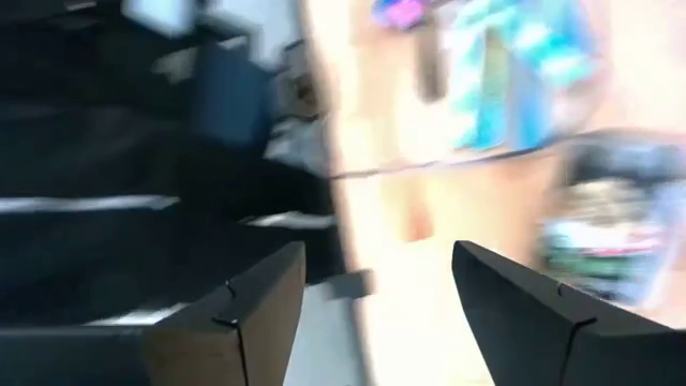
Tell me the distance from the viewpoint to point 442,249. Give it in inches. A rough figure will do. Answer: Approx. 12 inches.
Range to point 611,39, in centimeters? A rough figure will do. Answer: Approx. 22 centimeters.
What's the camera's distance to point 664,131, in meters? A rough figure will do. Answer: Approx. 0.20 meters.
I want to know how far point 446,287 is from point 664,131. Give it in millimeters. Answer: Approx. 180 millimeters.
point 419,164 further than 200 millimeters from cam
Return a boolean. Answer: True
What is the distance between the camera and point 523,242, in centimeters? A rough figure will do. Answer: Approx. 25 centimeters.
